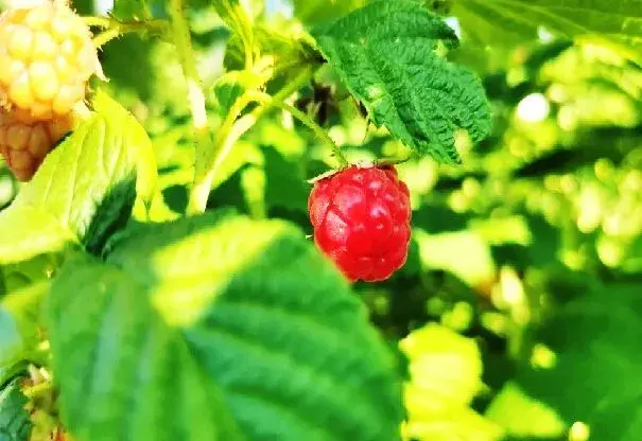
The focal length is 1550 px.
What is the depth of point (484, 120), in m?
0.256
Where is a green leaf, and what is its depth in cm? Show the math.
Location: (219, 340)
Edges: (53, 315), (391, 363)
Apparent size = √((391 − 53)² + (363 − 315)²) = 341 px
Physical size ≈ 4.6 cm
Distance = focal length × physical size / apparent size = 1550 × 4.6 / 341 = 20.9 cm
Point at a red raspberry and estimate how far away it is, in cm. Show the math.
Location: (362, 221)
Edges: (347, 169), (380, 280)
Apparent size = √((380 − 347)² + (280 − 169)²) = 116 px
Physical size ≈ 2.1 cm
Distance = focal length × physical size / apparent size = 1550 × 2.1 / 116 = 28.1 cm
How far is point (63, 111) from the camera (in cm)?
25.8
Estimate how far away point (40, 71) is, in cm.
25.4
